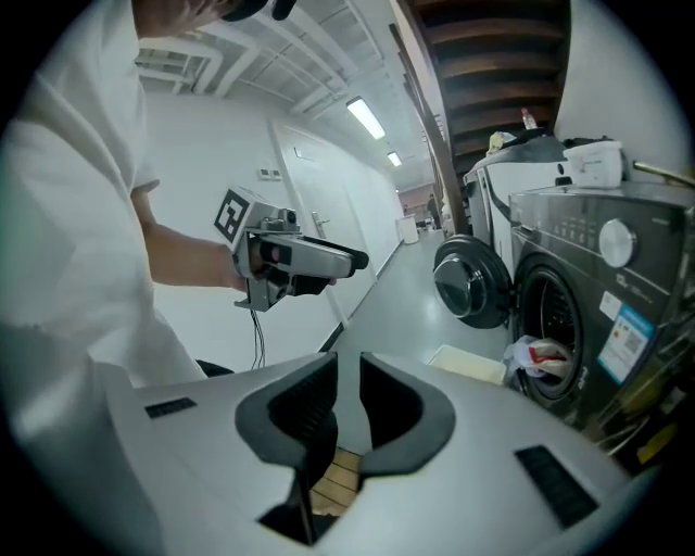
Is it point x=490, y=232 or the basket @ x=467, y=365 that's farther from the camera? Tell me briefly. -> Point x=490, y=232.
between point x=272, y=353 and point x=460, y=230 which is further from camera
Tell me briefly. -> point x=460, y=230
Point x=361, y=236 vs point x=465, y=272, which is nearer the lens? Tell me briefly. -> It's point x=465, y=272.
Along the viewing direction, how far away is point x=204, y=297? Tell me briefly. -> The camera is 663 millimeters from point x=204, y=297.
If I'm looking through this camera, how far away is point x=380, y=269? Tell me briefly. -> Looks like 2689 millimeters.
